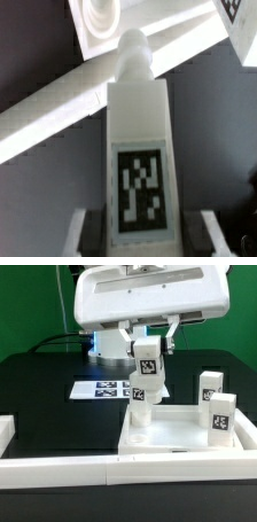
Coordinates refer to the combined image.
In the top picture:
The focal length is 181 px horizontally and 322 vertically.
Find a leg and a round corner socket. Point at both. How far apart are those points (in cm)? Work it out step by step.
Leg: pixel (138, 149), depth ≈ 8.6 cm
Round corner socket: pixel (101, 21), depth ≈ 17.0 cm
Offset in the image plane ≈ 6.9 cm
Depth offset = 17.0 − 8.6 = 8.4 cm
Straight-line distance = √(offset in the image plane² + depth offset²) = √(6.9² + 8.4²) = 10.9 cm
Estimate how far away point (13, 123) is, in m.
0.218
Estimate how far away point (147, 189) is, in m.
0.083
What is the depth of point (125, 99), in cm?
9.2
